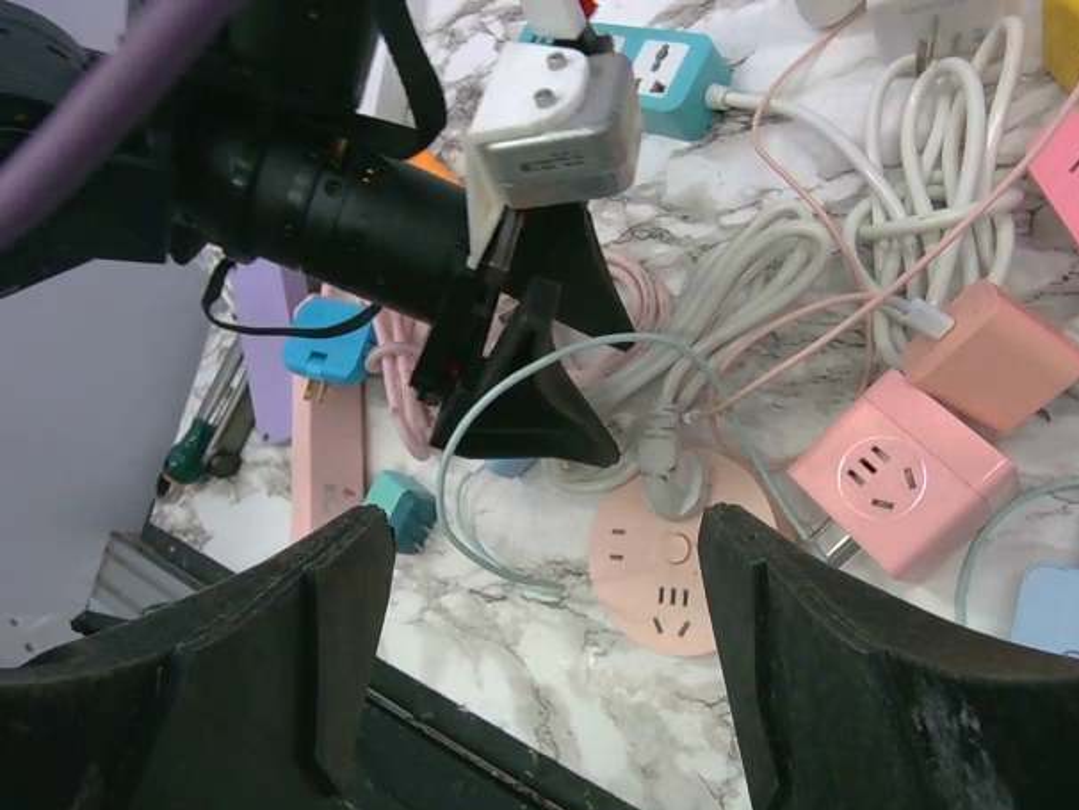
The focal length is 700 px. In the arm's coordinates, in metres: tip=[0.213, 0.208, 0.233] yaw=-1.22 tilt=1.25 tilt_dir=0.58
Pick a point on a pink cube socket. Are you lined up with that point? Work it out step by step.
Pink cube socket: pixel (900, 467)
Spot straight below the gripper: (825, 592)
Offset right in the picture ~ 0.048 m
Offset up in the picture ~ 0.039 m
Picture right, in the arm's axes = (cos(yaw), sin(yaw)) = (cos(-1.22), sin(-1.22)) = (0.344, -0.939)
Picture up, in the arm's axes = (-sin(yaw), cos(yaw)) = (0.939, 0.344)
Move = offset right * picture right + offset up * picture up = 0.048 * (0.344, -0.939) + 0.039 * (0.939, 0.344) = (0.053, -0.032) m
New position = tip + move = (0.213, 0.208) + (0.053, -0.032) = (0.266, 0.176) m
Distance to move = sqrt(0.053**2 + (-0.032)**2) = 0.062 m
Lined up (within 0.02 m)? 0.062 >= 0.02, so no
